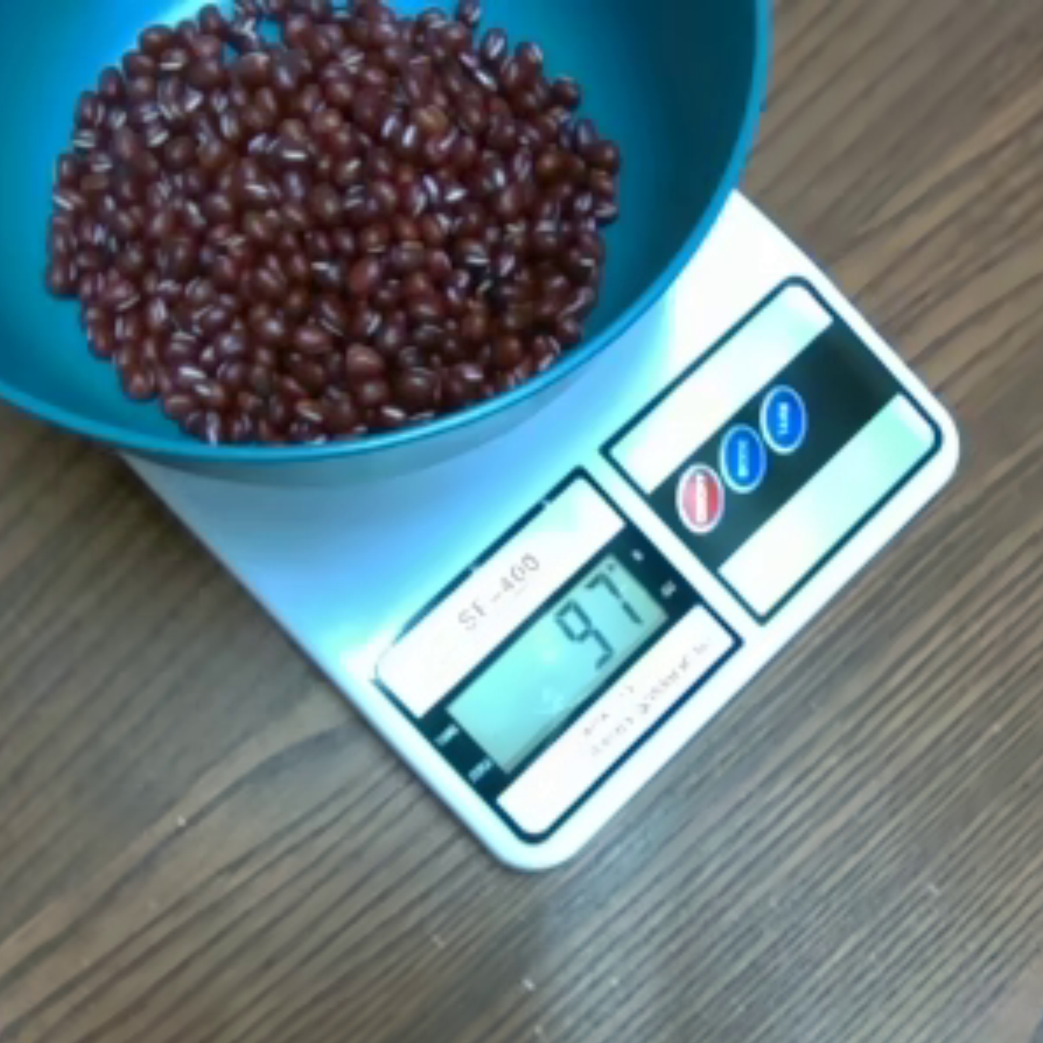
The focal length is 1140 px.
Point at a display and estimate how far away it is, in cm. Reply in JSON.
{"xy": [575, 666], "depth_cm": 25.7}
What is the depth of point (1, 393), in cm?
17.0
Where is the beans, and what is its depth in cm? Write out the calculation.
Pixel: (334, 211)
Endpoints: (50, 224), (610, 224)
Apparent span = 610 − 50 = 560 px
True span ≈ 11.9 cm
Depth = focal length × true span / apparent span = 1140 × 11.9 / 560 = 24.2 cm
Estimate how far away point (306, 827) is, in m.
0.262
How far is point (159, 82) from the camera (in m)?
0.249
